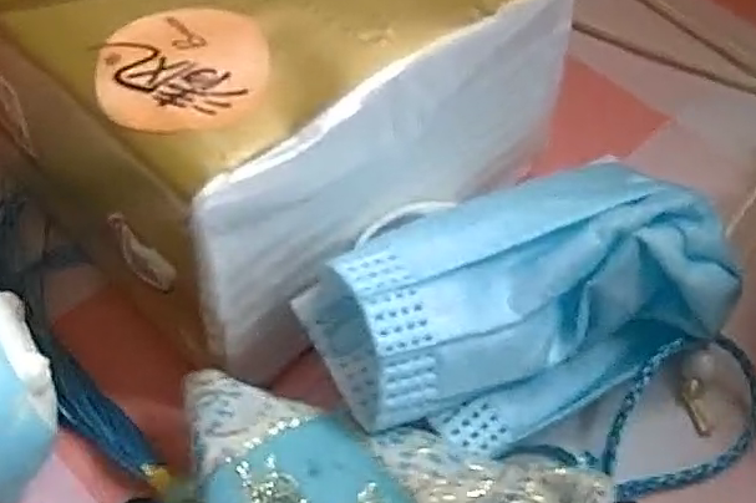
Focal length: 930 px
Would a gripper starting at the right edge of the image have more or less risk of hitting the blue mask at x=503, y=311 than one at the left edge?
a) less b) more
b

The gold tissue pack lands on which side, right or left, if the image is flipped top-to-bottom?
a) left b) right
a

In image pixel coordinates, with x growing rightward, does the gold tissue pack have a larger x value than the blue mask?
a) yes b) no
b

